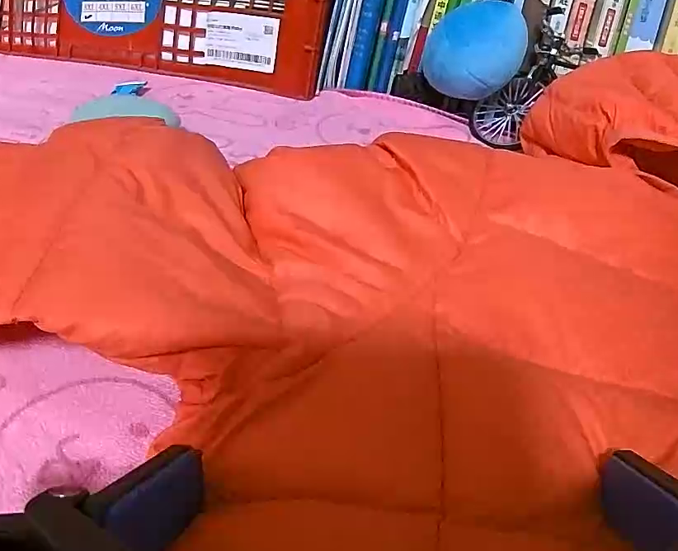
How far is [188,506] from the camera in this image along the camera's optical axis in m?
0.120

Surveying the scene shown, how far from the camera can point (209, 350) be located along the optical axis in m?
0.142

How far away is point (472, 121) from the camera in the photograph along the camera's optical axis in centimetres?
42.1

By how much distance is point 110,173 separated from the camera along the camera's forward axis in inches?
7.31

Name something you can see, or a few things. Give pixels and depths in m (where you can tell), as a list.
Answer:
- blue ball (475, 47): 0.376 m
- small model bicycle (515, 99)
- orange puffer jacket (449, 271): 0.189 m

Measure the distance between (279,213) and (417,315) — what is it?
65 mm

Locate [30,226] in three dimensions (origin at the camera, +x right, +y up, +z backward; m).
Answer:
(-0.087, 0.015, -0.158)

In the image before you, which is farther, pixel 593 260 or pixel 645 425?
pixel 593 260

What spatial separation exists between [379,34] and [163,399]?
13.19 inches

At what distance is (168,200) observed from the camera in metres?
0.184

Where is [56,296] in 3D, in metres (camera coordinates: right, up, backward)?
(-0.068, -0.004, -0.137)

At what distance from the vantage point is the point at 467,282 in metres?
0.186

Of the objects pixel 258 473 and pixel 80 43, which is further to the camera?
pixel 80 43

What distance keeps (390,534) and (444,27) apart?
1.137 feet

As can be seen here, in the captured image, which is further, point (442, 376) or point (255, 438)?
point (442, 376)

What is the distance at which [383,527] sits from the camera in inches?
4.76

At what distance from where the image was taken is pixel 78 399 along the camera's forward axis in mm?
166

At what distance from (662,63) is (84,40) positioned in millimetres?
437
